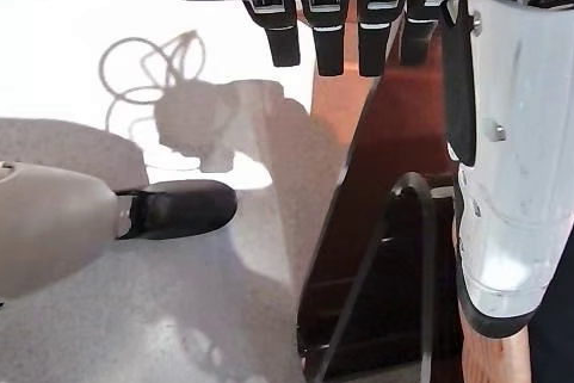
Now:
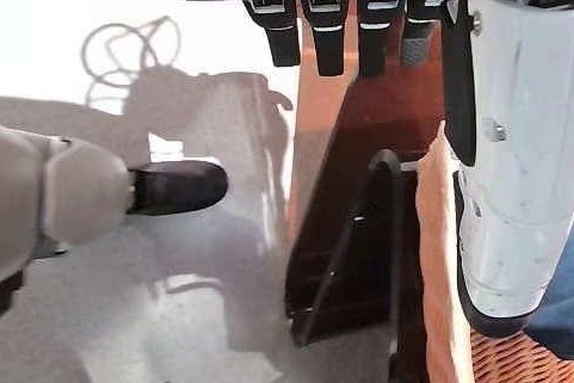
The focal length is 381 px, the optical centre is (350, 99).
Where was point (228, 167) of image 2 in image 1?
[237, 186]
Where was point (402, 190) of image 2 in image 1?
[434, 220]
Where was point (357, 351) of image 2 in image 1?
out of view
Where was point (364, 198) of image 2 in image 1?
[387, 224]
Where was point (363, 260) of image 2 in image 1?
[385, 295]
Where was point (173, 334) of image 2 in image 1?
[175, 372]
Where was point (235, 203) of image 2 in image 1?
[244, 225]
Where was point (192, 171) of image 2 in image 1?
[196, 191]
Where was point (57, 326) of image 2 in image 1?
[50, 362]
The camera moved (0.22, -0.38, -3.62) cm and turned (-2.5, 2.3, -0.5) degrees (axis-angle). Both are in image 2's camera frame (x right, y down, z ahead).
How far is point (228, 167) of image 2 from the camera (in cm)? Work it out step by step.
Match in image 1: (237, 186)
Lens distortion: small
Without the rotation = (237, 186) rotated by (2.5, -2.3, 0.5) degrees = (221, 169)
Shift in x = 221 - 228 = -7 px, too small to triangulate
Depth by eye: about 48.8 cm
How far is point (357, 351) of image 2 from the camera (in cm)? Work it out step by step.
Match in image 1: out of view, so can't triangulate
Depth by eye: about 52.0 cm
